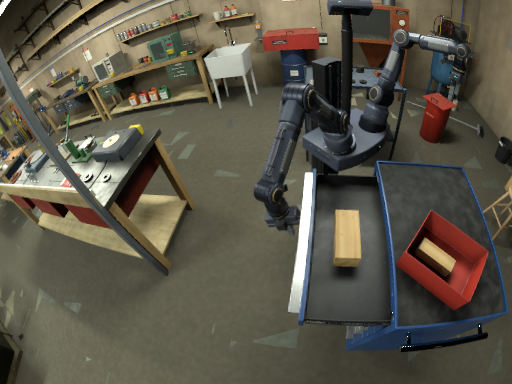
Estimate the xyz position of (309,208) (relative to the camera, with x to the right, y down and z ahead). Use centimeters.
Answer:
(20.1, 6.2, 87.8)

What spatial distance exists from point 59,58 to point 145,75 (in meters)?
2.767

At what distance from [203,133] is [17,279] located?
3.461 m

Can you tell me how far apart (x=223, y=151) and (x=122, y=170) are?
1.511 meters

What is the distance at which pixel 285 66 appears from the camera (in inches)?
122.89

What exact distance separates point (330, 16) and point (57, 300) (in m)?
5.067

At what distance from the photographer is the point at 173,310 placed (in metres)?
1.582

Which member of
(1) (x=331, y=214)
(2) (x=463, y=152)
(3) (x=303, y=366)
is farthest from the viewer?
(2) (x=463, y=152)

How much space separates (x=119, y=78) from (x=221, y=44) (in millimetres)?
1952

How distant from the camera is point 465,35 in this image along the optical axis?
189.4 centimetres

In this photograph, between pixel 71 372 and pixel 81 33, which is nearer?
pixel 71 372

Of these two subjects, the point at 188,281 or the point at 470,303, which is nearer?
the point at 470,303

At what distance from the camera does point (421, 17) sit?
2.301 meters

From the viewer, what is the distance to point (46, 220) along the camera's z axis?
234.3 centimetres

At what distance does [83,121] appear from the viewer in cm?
456.2

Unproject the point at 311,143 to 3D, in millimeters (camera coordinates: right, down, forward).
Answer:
(280, -245, 1162)

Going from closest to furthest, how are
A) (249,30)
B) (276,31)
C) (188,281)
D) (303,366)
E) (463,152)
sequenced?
(303,366), (188,281), (463,152), (276,31), (249,30)

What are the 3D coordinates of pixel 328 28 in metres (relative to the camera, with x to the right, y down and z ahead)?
(1.110, -2.503, 2.933)

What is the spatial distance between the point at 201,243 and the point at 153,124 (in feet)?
8.711

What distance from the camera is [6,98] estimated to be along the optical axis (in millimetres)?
4997

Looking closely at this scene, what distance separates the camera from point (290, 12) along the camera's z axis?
2.865 meters

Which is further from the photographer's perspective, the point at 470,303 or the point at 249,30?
the point at 249,30

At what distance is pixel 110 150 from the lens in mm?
1388
